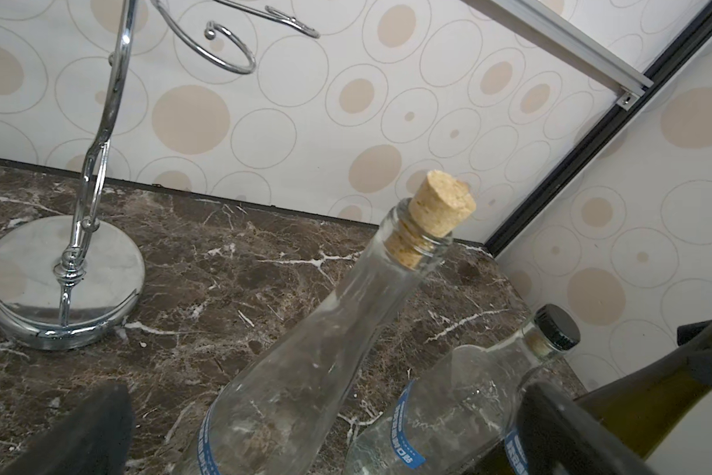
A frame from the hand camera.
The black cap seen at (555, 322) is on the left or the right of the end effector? Right!
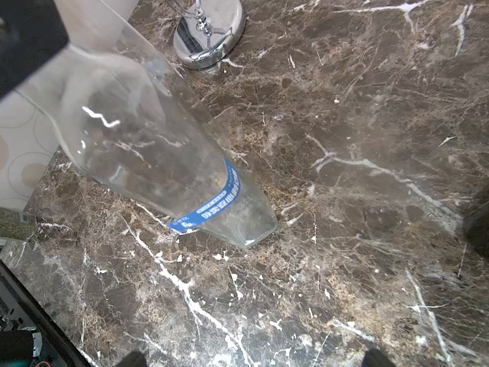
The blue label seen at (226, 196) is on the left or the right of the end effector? Left!
